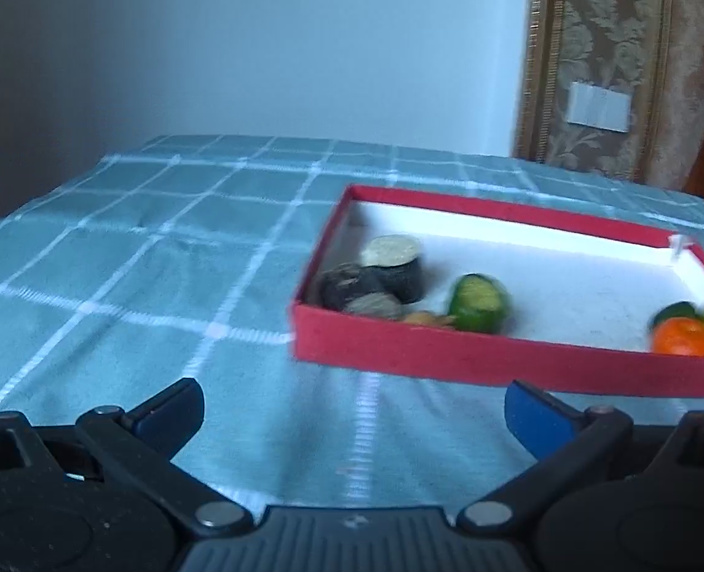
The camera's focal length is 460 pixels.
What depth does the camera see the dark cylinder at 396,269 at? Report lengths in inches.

Around 10.2 in.

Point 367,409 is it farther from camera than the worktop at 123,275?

No

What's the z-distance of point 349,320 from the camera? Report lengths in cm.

20.7 cm or so.

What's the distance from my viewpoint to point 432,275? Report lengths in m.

Point 432,275 sits about 0.309 m away.

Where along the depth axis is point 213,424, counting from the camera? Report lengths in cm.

18.7 cm from the camera.

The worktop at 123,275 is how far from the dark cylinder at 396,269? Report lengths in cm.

Approximately 18.3 cm.

